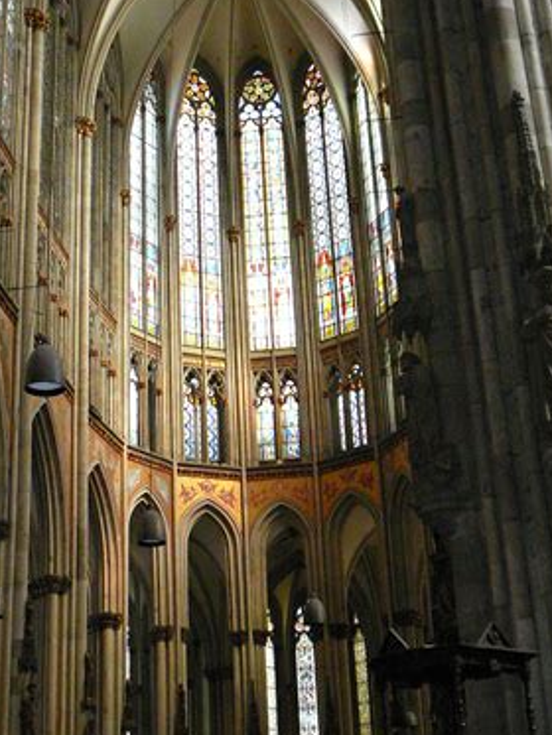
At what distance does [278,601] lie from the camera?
118ft

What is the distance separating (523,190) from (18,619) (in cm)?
1367

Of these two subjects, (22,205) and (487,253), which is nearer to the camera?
(487,253)

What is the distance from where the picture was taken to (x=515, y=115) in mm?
9865

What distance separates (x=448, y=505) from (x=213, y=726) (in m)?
23.9

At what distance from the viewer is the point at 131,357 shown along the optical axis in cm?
3051

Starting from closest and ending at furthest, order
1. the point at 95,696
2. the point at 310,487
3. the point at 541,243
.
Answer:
the point at 541,243
the point at 95,696
the point at 310,487

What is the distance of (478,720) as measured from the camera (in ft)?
30.2

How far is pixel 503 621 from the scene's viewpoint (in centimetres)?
904

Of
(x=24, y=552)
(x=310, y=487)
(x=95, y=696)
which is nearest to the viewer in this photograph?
(x=24, y=552)

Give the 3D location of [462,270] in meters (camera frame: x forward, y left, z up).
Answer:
(10.13, -1.48, 0.77)

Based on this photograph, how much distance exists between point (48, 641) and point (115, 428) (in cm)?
633

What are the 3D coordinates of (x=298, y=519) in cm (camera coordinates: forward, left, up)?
(3090, -54, -367)

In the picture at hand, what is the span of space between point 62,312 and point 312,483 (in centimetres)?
855

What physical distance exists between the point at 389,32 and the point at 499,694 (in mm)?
5976

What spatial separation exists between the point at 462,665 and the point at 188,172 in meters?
27.0

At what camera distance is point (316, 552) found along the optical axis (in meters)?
30.3

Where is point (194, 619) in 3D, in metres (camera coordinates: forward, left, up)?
(34.52, 2.22, -6.82)

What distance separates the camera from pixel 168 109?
33.5 m

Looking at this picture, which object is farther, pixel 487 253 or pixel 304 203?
pixel 304 203

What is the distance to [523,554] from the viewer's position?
9.05 metres

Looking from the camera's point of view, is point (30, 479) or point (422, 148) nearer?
point (422, 148)

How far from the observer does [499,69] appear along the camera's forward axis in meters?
10.2
